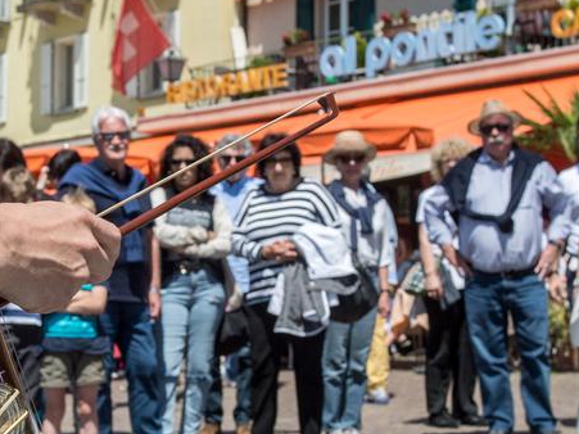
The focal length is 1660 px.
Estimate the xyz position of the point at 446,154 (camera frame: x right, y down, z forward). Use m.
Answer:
(1.11, -0.44, 11.91)

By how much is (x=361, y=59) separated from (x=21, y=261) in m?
28.1

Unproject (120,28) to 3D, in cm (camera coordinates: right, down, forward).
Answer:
(-308, -342, 2998)

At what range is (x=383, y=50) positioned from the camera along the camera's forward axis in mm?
28789

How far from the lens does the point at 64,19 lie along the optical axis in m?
38.4

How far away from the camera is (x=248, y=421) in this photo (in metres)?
11.4

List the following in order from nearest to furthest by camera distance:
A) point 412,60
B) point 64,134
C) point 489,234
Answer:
point 489,234 < point 412,60 < point 64,134

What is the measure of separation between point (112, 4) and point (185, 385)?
89.9 ft

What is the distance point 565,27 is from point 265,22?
9200 millimetres

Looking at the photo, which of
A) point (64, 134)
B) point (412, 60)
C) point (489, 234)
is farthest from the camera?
point (64, 134)

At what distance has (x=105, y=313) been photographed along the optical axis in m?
8.68

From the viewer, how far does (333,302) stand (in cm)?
953

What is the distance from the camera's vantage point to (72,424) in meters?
12.2

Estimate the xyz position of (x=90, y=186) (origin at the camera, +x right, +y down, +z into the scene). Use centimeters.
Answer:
(-106, -16, 874)

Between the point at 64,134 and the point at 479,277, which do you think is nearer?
the point at 479,277

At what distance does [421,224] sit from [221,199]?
1.91 metres

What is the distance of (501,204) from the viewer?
10.3 meters

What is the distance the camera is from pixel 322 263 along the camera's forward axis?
944cm

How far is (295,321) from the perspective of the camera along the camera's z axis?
9354mm

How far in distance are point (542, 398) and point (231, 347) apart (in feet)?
7.27

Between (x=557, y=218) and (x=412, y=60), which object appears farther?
(x=412, y=60)

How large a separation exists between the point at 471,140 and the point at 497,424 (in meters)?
12.1
